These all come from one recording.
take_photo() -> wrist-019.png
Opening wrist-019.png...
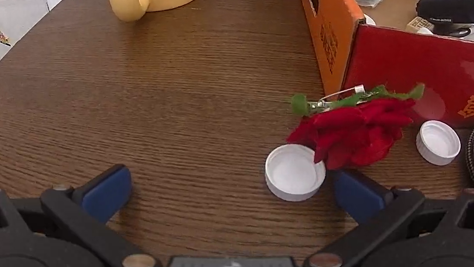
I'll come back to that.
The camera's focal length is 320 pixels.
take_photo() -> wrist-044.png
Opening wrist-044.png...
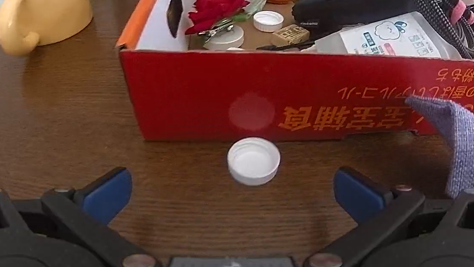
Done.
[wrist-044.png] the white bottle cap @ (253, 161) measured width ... 3.1 centimeters
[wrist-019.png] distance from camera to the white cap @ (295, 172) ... 14.9 centimeters
